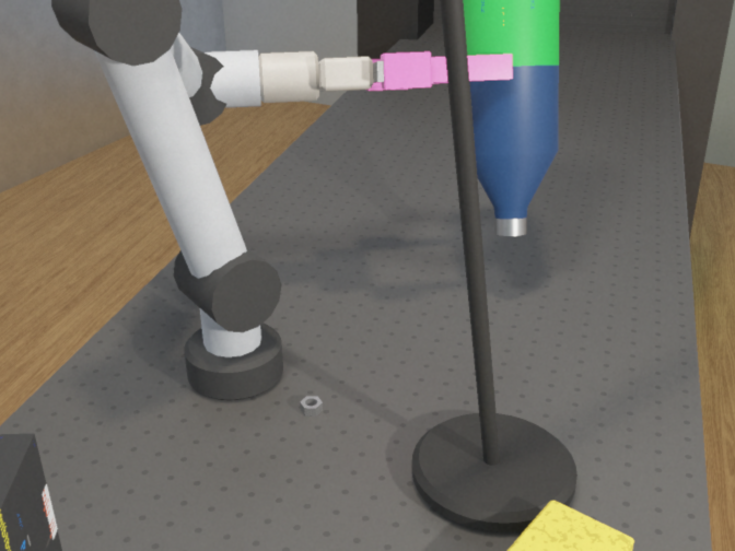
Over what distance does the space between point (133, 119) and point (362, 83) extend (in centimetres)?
22.8

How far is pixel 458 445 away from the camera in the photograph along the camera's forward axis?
0.66m

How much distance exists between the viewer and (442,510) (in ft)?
2.00

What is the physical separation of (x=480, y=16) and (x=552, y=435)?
370 millimetres

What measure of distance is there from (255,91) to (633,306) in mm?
420

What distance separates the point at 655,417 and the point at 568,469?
0.404ft

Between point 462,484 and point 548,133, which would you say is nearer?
point 462,484

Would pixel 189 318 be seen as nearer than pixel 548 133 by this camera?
No

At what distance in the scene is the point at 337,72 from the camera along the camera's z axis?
757 millimetres

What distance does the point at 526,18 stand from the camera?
30.25 inches

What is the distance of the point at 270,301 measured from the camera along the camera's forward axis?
2.351ft

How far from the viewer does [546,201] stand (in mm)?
1093

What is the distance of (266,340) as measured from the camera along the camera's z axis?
75.4 cm

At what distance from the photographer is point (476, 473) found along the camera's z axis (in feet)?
2.06

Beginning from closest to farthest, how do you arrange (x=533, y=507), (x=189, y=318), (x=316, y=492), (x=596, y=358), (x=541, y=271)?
(x=533, y=507)
(x=316, y=492)
(x=596, y=358)
(x=189, y=318)
(x=541, y=271)

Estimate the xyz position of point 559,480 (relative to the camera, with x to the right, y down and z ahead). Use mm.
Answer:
(135, 145, 623)

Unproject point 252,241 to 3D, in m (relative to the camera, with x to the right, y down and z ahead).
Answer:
(-0.133, -0.040, 1.004)
